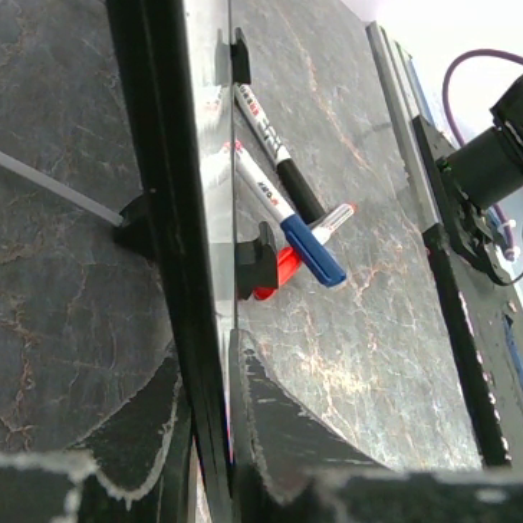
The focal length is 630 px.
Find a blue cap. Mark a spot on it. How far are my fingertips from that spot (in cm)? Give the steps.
Where the fingertips would meet: at (214, 341), depth ≈ 14.9 cm
Blue cap: at (321, 262), depth ≈ 30.9 cm
Forward = object depth - fingertip depth = 30.9 - 14.9 = 16.0 cm
Right of the fingertips ≈ 5.0 cm
Down from the fingertips ≈ -1.9 cm
Total distance = √(forward² + right² + down²) = √(16.0² + 5.0² + (-1.9)²) = 16.9 cm
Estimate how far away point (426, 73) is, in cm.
82.9
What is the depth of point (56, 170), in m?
0.243
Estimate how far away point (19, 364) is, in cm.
18.7
